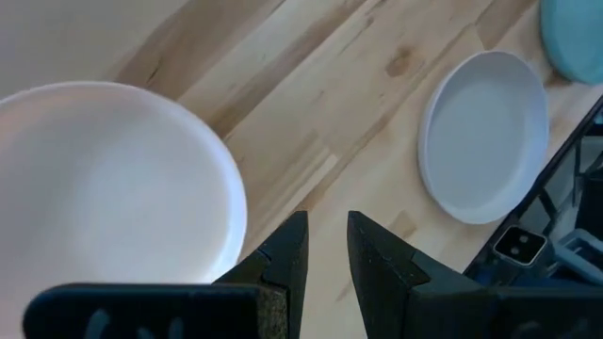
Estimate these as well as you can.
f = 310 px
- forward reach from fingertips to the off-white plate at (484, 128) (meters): 0.247
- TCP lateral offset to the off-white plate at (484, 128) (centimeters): right 19.6
